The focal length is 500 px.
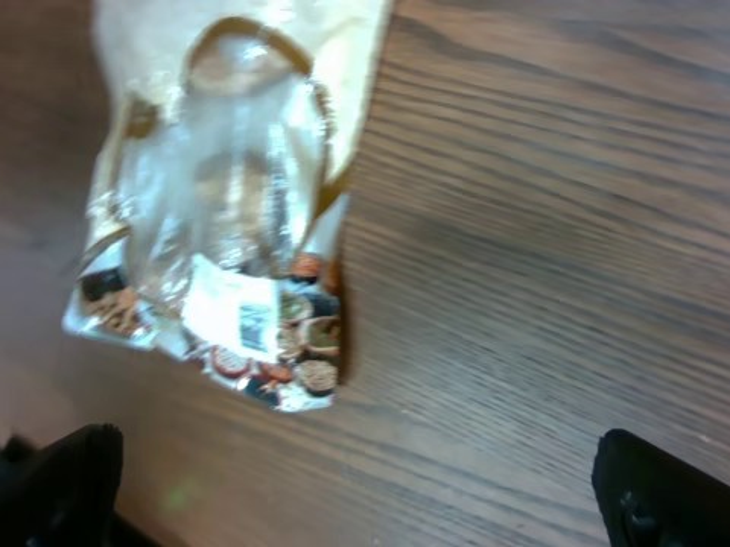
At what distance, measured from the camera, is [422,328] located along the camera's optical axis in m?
0.206

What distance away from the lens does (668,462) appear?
0.076 metres

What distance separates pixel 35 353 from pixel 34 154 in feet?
0.513

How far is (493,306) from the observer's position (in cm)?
18.9

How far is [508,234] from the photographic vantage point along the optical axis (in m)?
0.179

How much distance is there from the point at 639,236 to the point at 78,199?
292 mm

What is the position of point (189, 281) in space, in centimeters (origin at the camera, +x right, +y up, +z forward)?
(-8.0, -0.4, 22.3)

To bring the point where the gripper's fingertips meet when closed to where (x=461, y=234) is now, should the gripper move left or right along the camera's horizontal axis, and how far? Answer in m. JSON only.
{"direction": "right", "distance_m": 0.037}

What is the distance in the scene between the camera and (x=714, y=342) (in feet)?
0.517

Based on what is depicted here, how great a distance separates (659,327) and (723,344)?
0.018 m

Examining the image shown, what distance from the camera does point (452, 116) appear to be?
6.93 inches

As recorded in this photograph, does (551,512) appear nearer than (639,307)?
No

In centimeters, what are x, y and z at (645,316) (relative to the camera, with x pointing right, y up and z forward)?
(9.4, -1.4, 16.5)

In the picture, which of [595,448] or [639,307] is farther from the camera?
[595,448]

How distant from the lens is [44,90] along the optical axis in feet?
0.906

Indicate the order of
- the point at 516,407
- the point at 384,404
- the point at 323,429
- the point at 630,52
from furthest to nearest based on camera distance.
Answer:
1. the point at 323,429
2. the point at 384,404
3. the point at 516,407
4. the point at 630,52

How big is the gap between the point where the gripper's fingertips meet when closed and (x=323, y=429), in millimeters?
161

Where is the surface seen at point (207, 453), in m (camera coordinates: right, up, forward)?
(-0.096, -0.110, 0.299)

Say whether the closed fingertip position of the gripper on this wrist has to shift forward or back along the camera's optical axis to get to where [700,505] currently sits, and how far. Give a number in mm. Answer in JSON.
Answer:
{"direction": "back", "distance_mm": 28}

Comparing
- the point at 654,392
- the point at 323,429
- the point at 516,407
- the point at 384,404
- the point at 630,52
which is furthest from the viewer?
the point at 323,429

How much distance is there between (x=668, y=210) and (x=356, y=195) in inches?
4.36

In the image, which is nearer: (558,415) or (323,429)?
(558,415)

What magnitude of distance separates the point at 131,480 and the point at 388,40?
341mm

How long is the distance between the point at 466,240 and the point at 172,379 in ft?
0.667

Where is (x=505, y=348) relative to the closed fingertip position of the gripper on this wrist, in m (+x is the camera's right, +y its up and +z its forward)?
(0.055, 0.005, 0.097)

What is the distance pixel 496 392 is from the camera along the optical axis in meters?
0.198

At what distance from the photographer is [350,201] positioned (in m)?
0.205
